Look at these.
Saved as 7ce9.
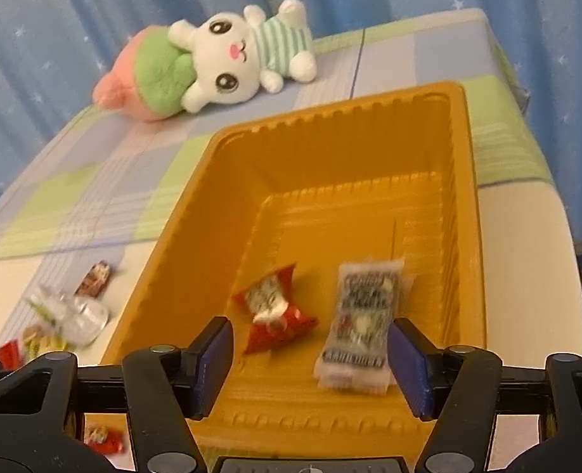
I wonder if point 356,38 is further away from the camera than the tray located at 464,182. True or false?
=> true
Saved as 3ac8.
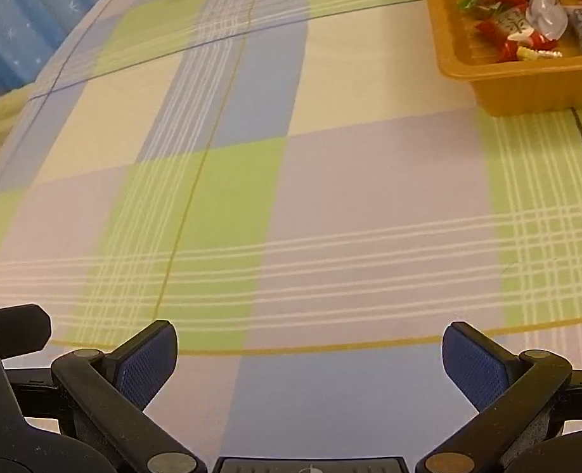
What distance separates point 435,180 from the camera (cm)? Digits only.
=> 29.7
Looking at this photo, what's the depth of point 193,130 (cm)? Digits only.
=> 41.1
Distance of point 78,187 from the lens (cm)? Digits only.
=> 42.4
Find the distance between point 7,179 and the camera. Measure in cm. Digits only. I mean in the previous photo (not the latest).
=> 126.0
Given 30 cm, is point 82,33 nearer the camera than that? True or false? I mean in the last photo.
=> false
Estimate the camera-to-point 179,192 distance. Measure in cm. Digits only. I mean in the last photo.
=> 37.0
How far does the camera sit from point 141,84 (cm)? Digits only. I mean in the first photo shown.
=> 59.2
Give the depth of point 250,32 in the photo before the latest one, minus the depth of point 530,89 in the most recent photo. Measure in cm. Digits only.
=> 29.9
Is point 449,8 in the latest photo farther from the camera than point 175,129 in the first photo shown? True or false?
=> false
